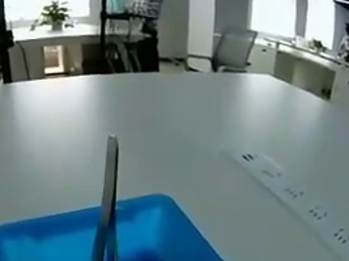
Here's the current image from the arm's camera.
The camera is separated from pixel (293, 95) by 77.5 centimetres.
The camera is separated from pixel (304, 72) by 292.0 centimetres.
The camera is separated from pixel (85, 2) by 371.4 centimetres.
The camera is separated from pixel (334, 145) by 46.9 centimetres.
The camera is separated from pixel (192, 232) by 16.1 centimetres.
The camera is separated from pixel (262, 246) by 22.3 centimetres.
